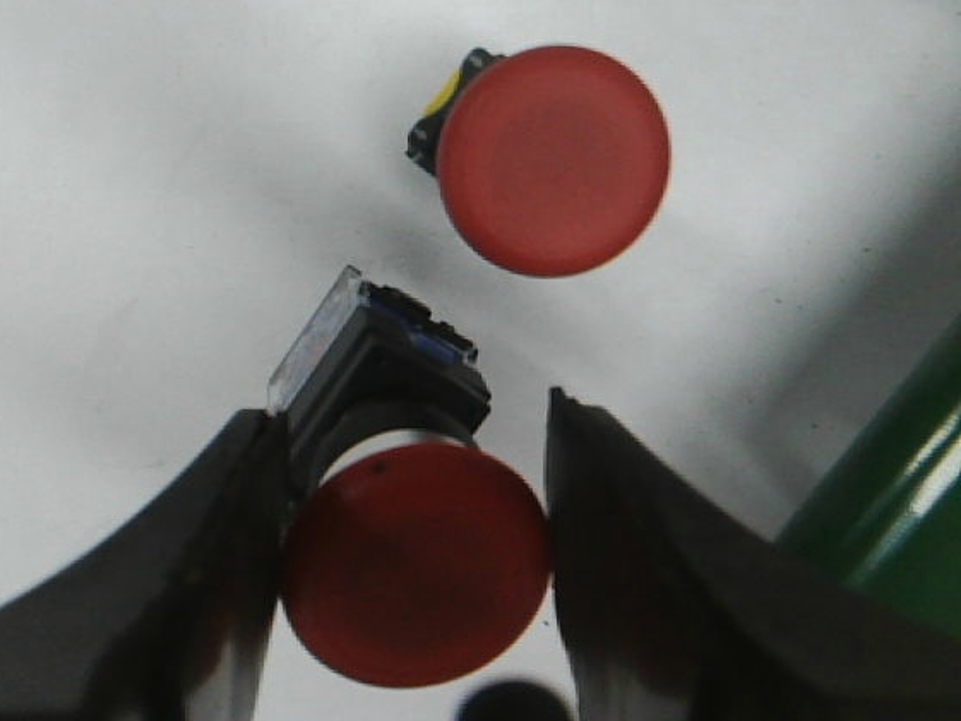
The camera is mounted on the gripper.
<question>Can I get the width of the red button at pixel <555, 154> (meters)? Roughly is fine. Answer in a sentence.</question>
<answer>The breadth of the red button at pixel <555, 154> is about 0.04 m.</answer>
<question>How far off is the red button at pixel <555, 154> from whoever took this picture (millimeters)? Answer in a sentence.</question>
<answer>In camera coordinates, the red button at pixel <555, 154> has a depth of 136 mm.</answer>
